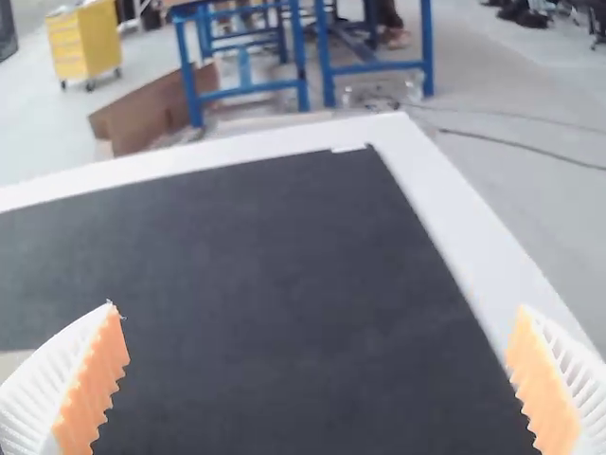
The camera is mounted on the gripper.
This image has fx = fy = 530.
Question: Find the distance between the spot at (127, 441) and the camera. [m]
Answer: 0.46 meters.

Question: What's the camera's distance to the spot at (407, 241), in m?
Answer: 0.71 meters.

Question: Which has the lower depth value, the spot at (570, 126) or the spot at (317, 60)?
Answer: The spot at (570, 126).

